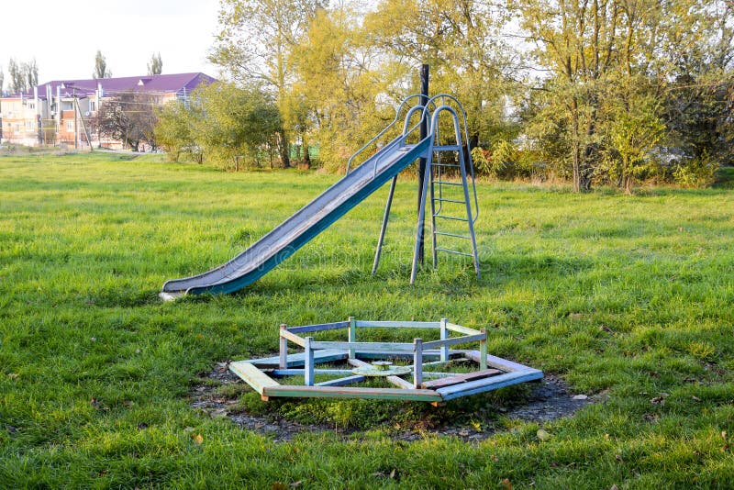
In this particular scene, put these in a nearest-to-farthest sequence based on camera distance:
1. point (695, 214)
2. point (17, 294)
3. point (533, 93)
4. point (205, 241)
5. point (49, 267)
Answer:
point (17, 294)
point (49, 267)
point (205, 241)
point (695, 214)
point (533, 93)

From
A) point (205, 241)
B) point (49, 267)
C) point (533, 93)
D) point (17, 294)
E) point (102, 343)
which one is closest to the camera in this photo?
point (102, 343)

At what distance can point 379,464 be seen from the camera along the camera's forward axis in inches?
133

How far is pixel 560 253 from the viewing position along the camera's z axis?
29.8 ft

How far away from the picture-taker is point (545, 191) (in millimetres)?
18000

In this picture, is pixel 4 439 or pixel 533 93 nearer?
pixel 4 439

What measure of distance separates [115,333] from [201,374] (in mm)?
1197

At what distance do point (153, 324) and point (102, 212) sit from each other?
7710mm

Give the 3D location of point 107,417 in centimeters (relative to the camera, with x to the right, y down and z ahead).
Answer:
(-166, 110, 401)

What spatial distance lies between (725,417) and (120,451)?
3.65m

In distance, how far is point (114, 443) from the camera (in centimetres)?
356

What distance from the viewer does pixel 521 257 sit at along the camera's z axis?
8.76 metres

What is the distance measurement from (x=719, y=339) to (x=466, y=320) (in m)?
2.24

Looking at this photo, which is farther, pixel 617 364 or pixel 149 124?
pixel 149 124

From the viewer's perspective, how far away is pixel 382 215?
1359 cm

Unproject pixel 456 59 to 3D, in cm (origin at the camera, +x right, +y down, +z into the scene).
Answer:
(294, -610, 2056)

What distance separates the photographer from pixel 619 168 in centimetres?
1781

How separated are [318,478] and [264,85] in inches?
1264

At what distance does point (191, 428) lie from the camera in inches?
151

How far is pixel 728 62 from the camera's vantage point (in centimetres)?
1748

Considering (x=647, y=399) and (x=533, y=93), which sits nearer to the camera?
(x=647, y=399)

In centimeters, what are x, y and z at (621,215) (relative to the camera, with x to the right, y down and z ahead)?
(545, -64, 1341)

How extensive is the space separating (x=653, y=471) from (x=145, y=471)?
2.68 meters
